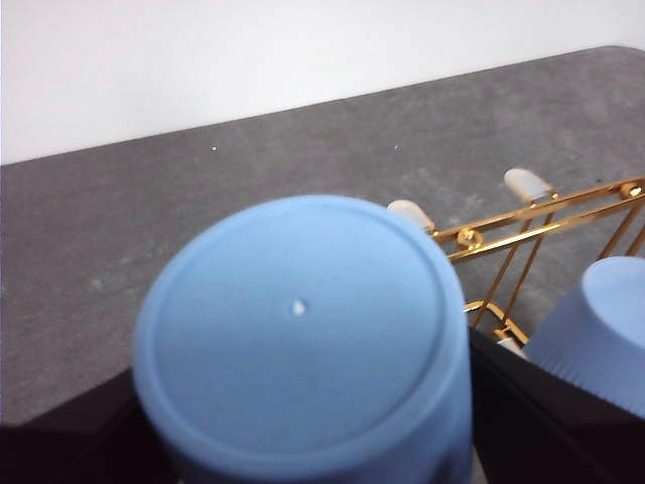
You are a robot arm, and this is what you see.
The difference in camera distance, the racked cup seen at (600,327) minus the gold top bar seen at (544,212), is -34 millimetres.
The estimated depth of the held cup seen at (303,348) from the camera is 79 millimetres.
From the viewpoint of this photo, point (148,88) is 506 millimetres away.
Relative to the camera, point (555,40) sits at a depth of 707 millimetres.
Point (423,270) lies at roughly 86 millimetres from the camera.
